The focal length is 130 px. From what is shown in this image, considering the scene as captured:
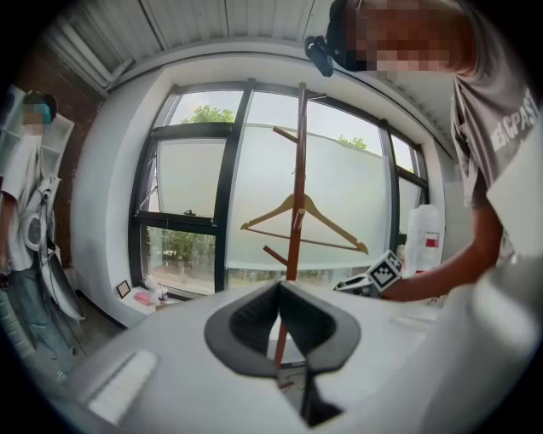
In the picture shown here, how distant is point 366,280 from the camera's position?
30.0cm

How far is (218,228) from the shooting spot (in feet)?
2.894

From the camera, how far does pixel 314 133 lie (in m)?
1.070

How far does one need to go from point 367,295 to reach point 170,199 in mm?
1477

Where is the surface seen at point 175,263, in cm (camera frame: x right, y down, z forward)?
(-88.3, 43.0, 98.4)

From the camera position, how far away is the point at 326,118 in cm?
109.5

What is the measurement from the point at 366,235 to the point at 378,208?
12.93 inches

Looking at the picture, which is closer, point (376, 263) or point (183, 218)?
point (376, 263)

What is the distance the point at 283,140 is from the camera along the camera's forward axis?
3.407ft

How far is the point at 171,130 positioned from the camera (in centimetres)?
87.3

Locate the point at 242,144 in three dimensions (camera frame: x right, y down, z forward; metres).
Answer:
(-0.253, -0.629, 1.014)

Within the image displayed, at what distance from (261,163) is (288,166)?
231mm

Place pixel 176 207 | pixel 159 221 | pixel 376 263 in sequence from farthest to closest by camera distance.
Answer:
pixel 176 207 → pixel 159 221 → pixel 376 263

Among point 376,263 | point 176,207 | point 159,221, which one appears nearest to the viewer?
point 376,263

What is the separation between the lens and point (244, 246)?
1.008 metres

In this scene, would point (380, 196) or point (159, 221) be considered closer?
point (159, 221)

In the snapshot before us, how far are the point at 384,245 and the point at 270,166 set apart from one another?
1.428 metres

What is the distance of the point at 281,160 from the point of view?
40.77 inches

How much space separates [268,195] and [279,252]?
475 millimetres

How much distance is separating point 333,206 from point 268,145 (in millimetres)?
783

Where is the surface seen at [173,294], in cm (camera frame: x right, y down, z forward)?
(-84.5, 66.8, 85.2)

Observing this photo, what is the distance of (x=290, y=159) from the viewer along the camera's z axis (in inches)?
40.98

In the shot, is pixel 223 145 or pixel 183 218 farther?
pixel 223 145
